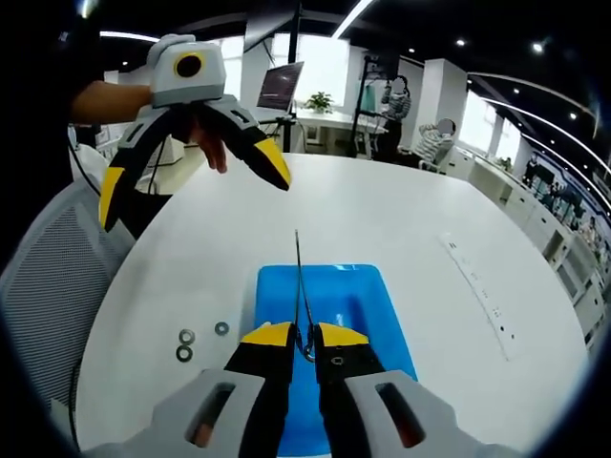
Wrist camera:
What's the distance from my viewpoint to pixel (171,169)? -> 243.7cm
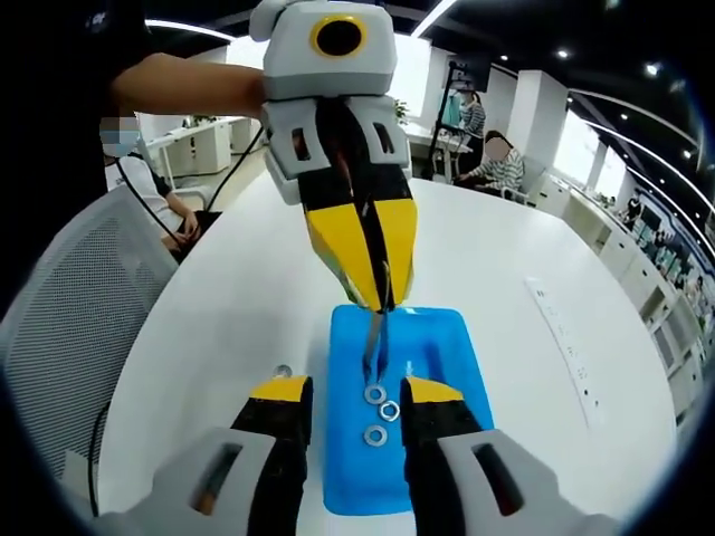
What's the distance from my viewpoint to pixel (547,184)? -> 228.5cm
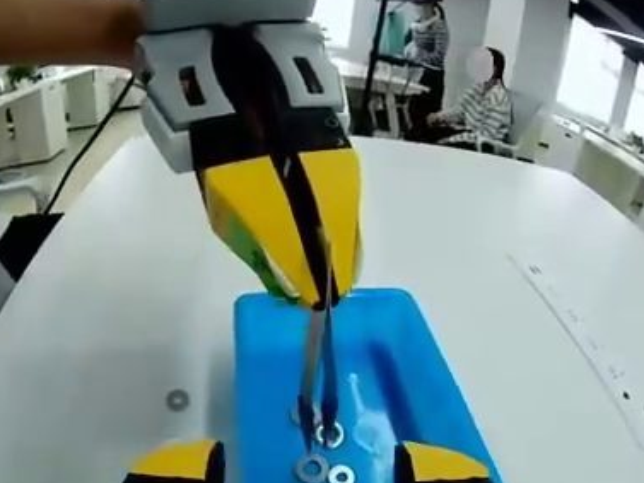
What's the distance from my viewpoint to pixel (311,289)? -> 9.8cm
